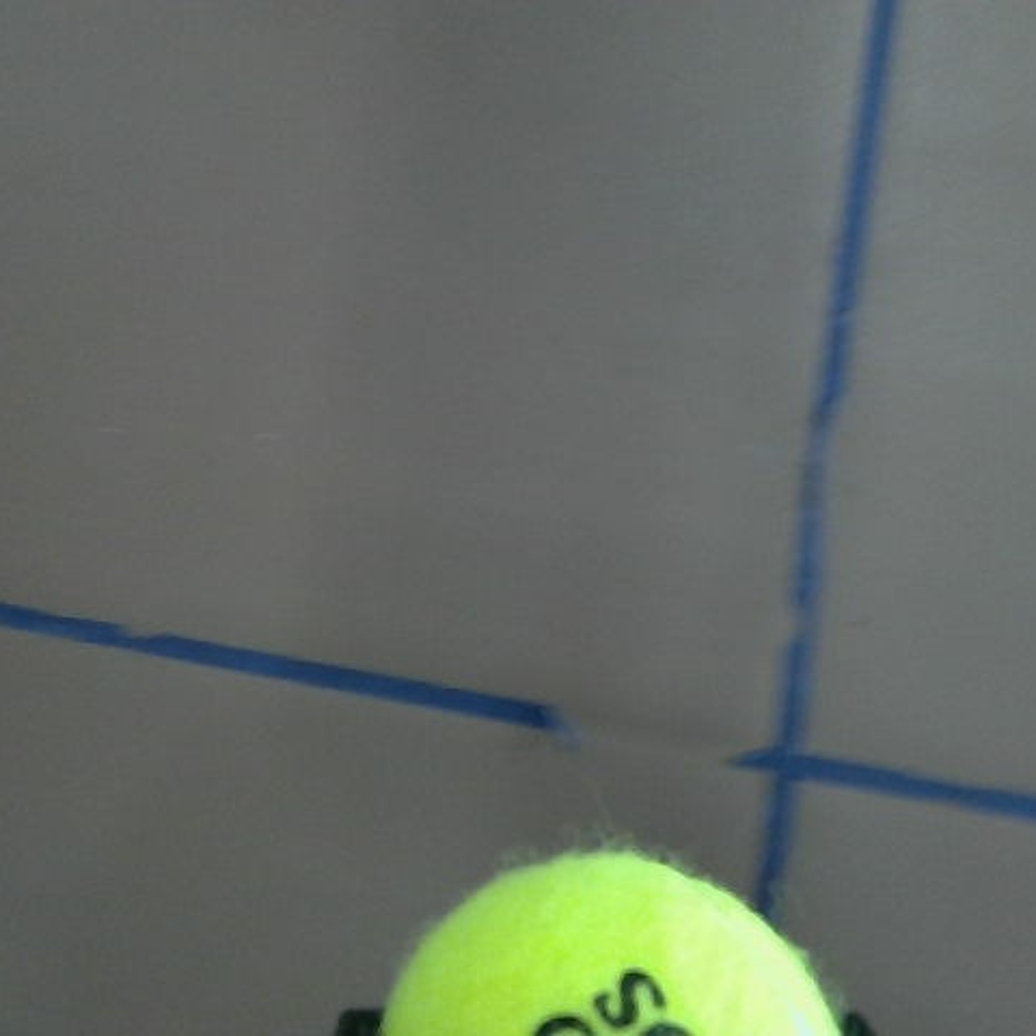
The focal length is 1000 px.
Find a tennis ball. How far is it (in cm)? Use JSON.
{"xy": [581, 944], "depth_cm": 13.8}
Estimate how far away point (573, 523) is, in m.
0.396
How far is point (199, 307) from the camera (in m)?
0.426
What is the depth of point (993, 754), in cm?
36.6
